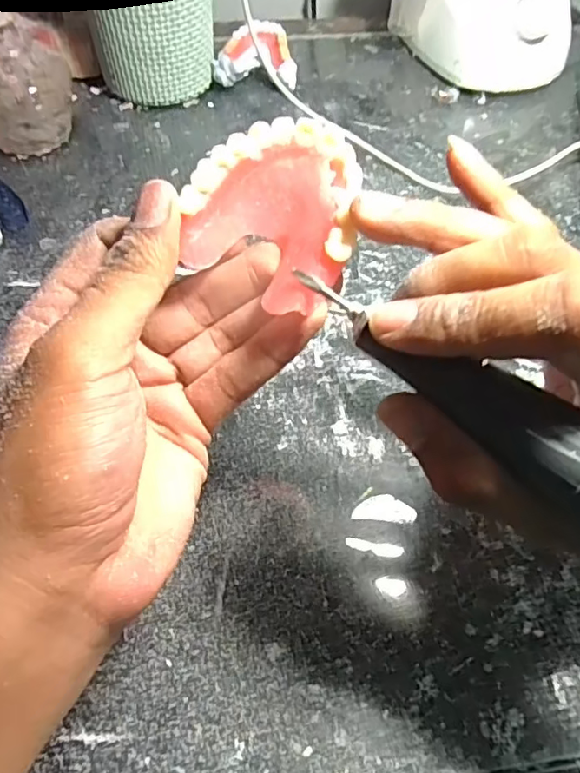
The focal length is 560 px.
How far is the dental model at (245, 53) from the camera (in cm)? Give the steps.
Opposite edges: (212, 66), (297, 66)
True size ~ 6.8 cm
Size in the image = 297 - 212 = 85 px
Distance from the camera = focal length * true size / size in the image = 560 * 6.8 / 85 = 44.8 cm
